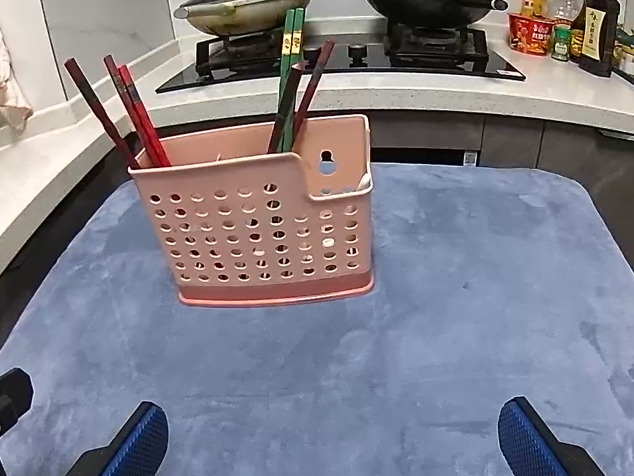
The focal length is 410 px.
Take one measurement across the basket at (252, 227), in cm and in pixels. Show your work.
Real size ≈ 15.9 cm
Edges: (247, 125), (263, 305)
Apparent size = √((263 − 247)² + (305 − 125)²) = 181 px
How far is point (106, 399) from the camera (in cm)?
30.7
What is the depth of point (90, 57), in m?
0.696
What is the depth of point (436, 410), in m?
0.287
